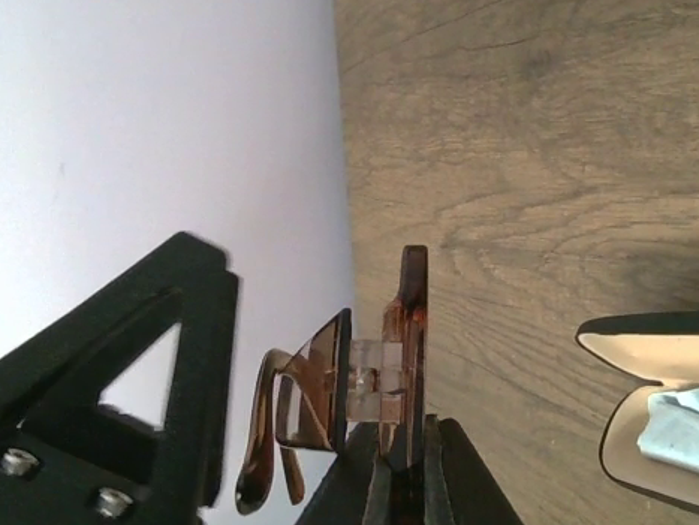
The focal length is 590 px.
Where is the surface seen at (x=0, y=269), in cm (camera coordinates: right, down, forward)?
(-35.6, 0.7, 62.5)

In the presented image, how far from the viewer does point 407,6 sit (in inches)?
20.27

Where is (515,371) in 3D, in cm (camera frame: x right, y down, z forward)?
(13.0, 8.5, 44.9)

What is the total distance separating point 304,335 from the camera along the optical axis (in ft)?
2.541

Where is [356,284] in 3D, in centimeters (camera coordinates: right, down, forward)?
(1.0, 2.7, 71.3)

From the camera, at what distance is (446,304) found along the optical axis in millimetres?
529

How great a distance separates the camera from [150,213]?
2.218 feet

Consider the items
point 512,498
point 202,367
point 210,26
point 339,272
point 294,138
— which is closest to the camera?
point 202,367

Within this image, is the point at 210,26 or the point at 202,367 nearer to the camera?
the point at 202,367

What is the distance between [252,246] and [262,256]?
1.9cm

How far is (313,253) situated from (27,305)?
12.68 inches

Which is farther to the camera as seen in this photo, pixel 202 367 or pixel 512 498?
pixel 512 498

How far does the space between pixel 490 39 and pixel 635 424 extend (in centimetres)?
28.1

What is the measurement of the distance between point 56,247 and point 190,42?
269 millimetres

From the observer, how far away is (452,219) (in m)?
0.499

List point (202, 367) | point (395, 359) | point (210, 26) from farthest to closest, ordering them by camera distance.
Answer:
point (210, 26) > point (202, 367) > point (395, 359)

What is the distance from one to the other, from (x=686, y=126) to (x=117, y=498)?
11.70 inches

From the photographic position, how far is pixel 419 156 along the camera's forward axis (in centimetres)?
53.4

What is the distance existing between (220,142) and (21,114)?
20.1 centimetres

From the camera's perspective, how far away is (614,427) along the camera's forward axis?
0.327 metres

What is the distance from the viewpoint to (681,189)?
0.293 meters

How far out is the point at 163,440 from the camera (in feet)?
0.456

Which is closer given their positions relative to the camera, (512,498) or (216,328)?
(216,328)
